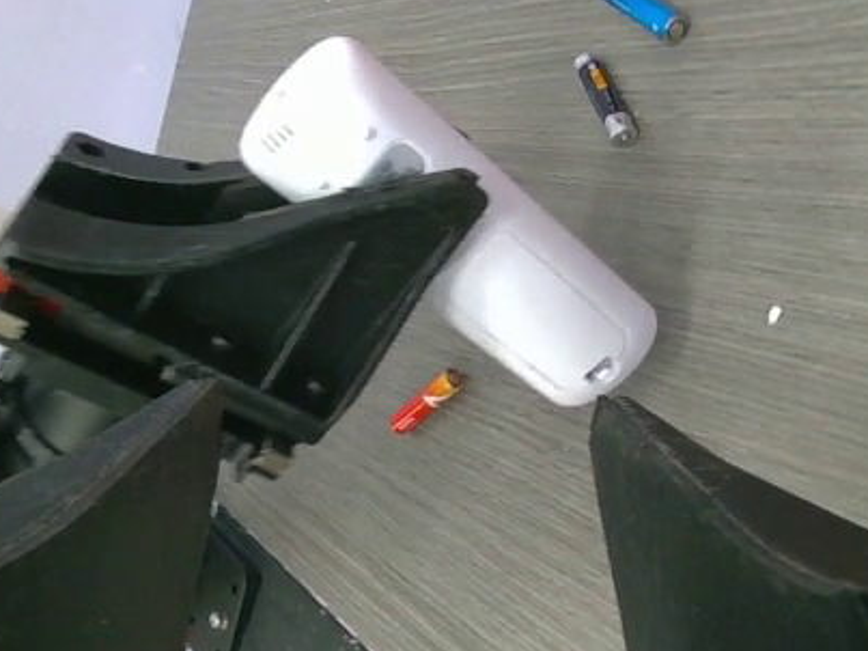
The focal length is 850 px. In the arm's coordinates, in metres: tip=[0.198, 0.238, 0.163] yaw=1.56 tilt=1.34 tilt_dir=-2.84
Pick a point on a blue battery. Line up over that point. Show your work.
Blue battery: at (647, 9)
Spot straight below the gripper: (830, 474)
Gap right in the image ≈ -0.035 m
Gap up in the image ≈ 0.167 m
Image right, in the arm's axes = (cos(yaw), sin(yaw)) = (cos(1.56), sin(1.56)) = (0.011, 1.000)
Image up, in the arm's axes = (-sin(yaw), cos(yaw)) = (-1.000, 0.011)
Move = gap right · image right + gap up · image up = -0.035 · (0.011, 1.000) + 0.167 · (-1.000, 0.011) = (-0.167, -0.033) m
New position = tip + move = (0.198, 0.238) + (-0.167, -0.033) = (0.031, 0.205) m
Length of the move = √((-0.167)² + (-0.033)²) = 0.170 m
Already lined up (within 0.02 m)? 0.170 ≥ 0.02, so no
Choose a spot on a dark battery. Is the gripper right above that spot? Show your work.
Dark battery: at (610, 106)
Spot straight below the gripper: (830, 474)
Gap right in the image ≈ -0.055 m
Gap up in the image ≈ 0.137 m
Image right, in the arm's axes = (cos(yaw), sin(yaw)) = (cos(1.56), sin(1.56)) = (0.011, 1.000)
Image up, in the arm's axes = (-sin(yaw), cos(yaw)) = (-1.000, 0.011)
Move = gap right · image right + gap up · image up = -0.055 · (0.011, 1.000) + 0.137 · (-1.000, 0.011) = (-0.138, -0.053) m
New position = tip + move = (0.198, 0.238) + (-0.138, -0.053) = (0.060, 0.185) m
Length of the move = √((-0.138)² + (-0.053)²) = 0.148 m
Lined up (within 0.02 m)? 0.148 ≥ 0.02, so no
